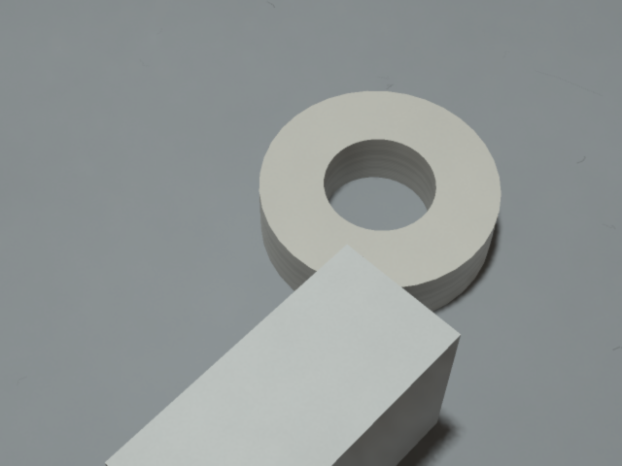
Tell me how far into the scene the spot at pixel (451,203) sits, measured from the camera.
311 mm

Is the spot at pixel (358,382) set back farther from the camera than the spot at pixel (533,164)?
no

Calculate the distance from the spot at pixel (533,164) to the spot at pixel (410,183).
40 mm

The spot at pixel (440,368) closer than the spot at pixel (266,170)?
yes

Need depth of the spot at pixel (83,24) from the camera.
372 mm

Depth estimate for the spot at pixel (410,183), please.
335 mm

